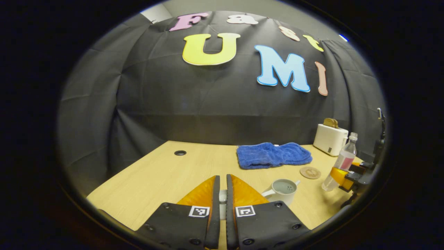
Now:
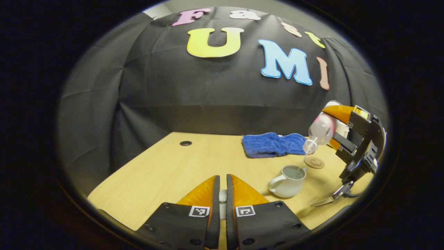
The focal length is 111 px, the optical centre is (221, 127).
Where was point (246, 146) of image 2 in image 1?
[240, 157]
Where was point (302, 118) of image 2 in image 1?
[299, 126]
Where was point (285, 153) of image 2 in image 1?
[280, 164]
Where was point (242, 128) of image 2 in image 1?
[237, 139]
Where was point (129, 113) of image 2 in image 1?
[126, 120]
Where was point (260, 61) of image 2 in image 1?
[256, 68]
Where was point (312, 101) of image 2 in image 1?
[310, 108]
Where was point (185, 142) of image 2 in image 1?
[180, 151]
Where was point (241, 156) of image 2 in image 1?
[235, 167]
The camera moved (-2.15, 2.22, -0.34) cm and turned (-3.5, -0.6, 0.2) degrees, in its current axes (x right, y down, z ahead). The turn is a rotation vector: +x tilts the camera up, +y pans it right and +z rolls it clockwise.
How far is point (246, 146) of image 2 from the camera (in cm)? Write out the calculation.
Same point in image 1: (240, 157)
Lens distortion: too large to triangulate
Estimated depth ≈ 46.4 cm
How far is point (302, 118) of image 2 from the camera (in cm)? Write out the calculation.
Same point in image 1: (299, 126)
Lens distortion: too large to triangulate
Estimated depth ≈ 59.0 cm
